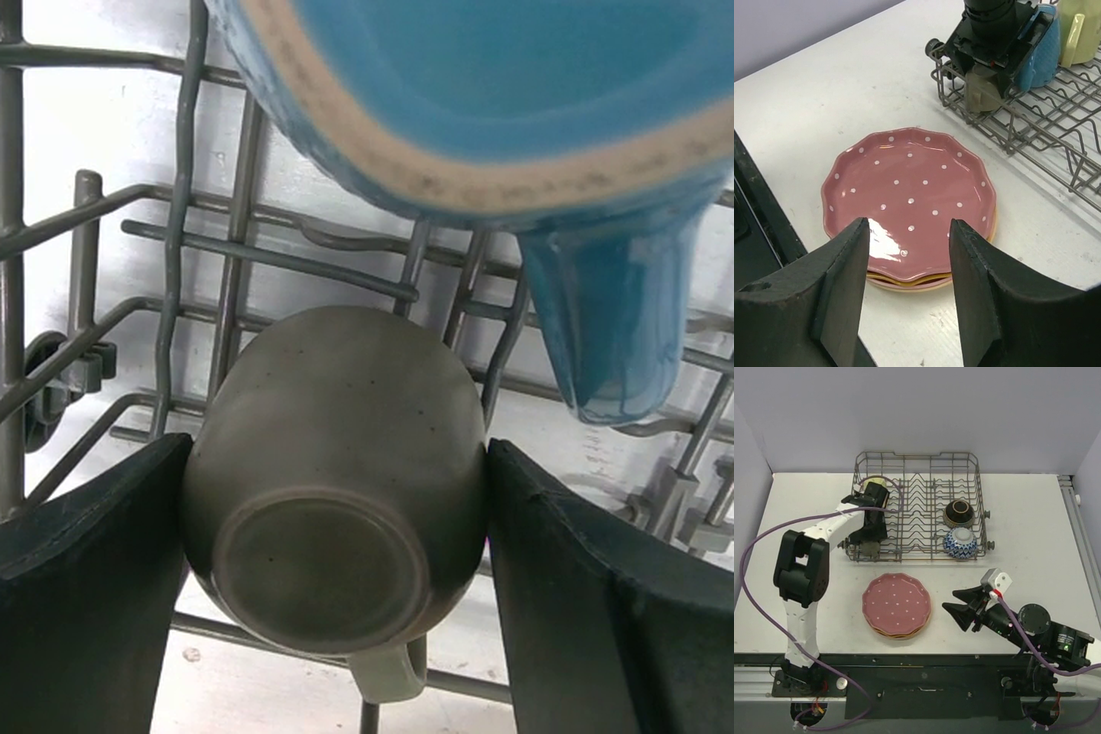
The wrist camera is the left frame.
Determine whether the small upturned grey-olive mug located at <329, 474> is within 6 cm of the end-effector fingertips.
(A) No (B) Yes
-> B
